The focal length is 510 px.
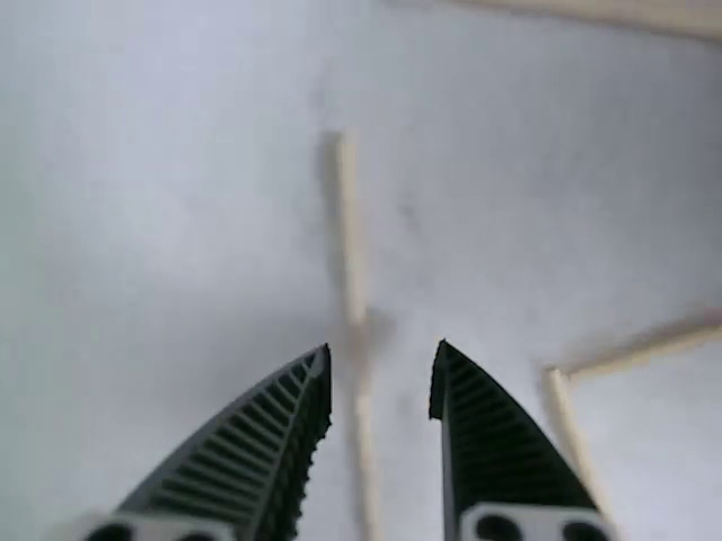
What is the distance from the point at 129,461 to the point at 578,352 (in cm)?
14.0

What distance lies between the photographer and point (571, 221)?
0.13m

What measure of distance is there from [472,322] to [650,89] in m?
0.07

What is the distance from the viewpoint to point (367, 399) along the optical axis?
150mm

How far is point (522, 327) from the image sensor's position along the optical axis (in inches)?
5.52

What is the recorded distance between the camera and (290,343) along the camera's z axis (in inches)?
5.71

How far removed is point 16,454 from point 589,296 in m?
0.18

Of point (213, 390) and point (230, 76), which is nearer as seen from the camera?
point (230, 76)

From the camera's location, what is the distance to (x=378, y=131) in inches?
4.91

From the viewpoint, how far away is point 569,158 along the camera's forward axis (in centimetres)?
12.5

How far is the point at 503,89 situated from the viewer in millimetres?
120

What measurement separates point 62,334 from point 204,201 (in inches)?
2.37

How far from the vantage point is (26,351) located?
0.15 m

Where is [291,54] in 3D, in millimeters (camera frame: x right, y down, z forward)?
(-17, -51, 121)

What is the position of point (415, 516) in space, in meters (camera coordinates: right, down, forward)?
(0.017, 0.079, 0.164)

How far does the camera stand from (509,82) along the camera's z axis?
0.12 m

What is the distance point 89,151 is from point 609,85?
12.8 cm

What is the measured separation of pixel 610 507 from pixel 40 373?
7.07 inches

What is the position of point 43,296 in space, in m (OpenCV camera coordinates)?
(-0.090, 0.007, 0.144)

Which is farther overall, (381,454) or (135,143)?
(381,454)
